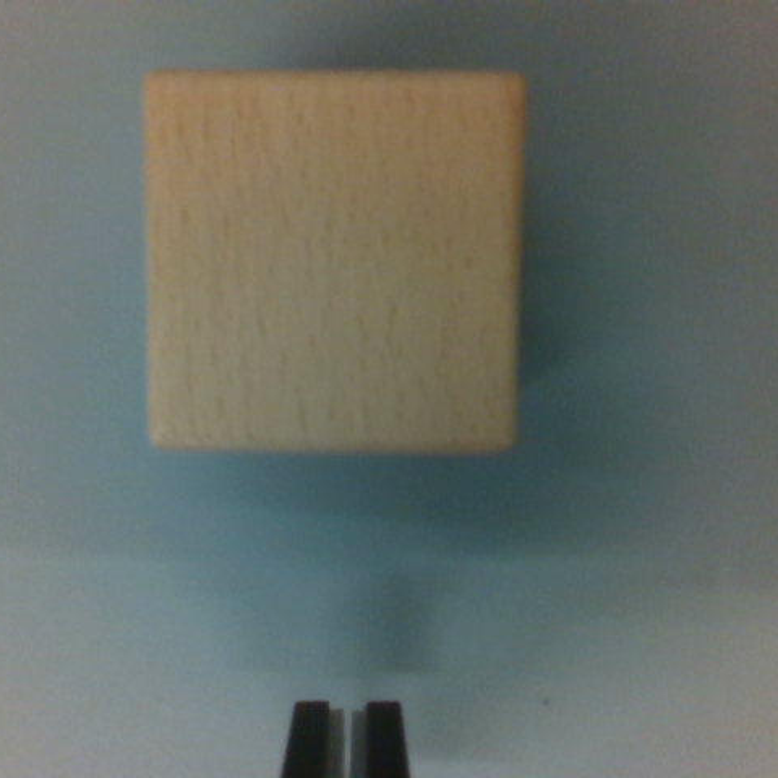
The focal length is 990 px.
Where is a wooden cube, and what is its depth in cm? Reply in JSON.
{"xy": [334, 211], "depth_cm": 11.4}
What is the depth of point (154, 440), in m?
0.118
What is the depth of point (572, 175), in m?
0.158
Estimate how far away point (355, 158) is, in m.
0.114
